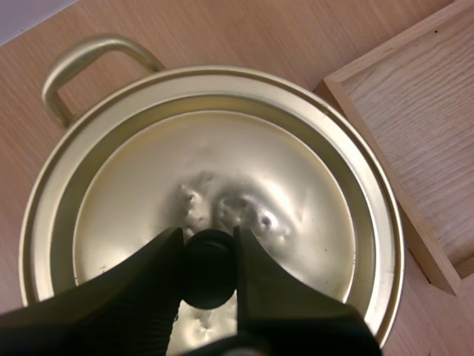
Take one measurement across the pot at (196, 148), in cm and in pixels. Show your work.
Actual size ≈ 15.4 cm
Edges: (44, 166), (397, 207)
Apparent size = sqrt((397 - 44)^2 + (207 - 166)^2) = 355 px
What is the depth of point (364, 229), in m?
0.131
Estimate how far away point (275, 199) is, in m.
0.142
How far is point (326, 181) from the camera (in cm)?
13.7
